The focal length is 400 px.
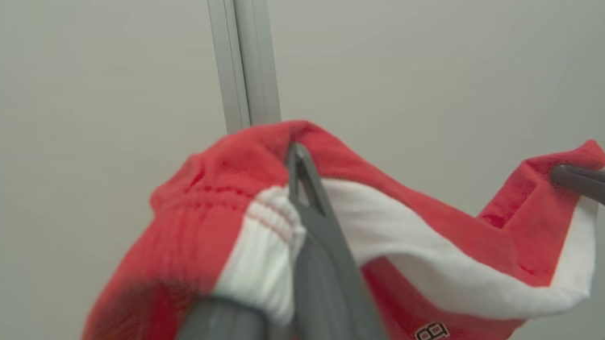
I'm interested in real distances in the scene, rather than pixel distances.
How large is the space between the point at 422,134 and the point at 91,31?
0.429m

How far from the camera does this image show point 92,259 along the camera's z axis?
388mm

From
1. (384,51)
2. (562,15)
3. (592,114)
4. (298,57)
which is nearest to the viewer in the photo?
(298,57)

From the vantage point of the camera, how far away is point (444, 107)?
0.569 meters

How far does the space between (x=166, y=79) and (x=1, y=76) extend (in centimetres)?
14.2

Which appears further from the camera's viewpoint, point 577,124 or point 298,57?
point 577,124

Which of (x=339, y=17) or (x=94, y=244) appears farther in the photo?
(x=339, y=17)

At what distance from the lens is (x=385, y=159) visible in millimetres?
537

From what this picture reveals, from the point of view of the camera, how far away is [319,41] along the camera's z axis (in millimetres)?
464

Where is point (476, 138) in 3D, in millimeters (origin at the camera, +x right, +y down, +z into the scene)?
(264, -48, 609)

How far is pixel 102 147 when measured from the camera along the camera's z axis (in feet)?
1.227

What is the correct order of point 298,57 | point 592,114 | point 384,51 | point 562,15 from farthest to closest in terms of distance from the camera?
point 592,114
point 562,15
point 384,51
point 298,57

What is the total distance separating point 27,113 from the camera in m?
0.340

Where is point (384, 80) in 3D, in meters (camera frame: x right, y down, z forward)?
(0.107, -0.118, 0.514)

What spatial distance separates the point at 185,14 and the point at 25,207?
23.7cm

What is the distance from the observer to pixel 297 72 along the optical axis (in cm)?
45.8

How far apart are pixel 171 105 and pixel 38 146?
125 mm

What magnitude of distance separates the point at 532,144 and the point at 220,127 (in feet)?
1.754

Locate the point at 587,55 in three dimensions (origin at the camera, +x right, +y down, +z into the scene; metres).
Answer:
(0.513, -0.205, 0.702)

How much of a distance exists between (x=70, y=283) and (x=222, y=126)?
21.3 centimetres

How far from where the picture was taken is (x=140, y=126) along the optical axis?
38.7cm

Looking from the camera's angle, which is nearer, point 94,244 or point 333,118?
point 94,244

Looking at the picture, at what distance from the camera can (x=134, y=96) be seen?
1.243 feet
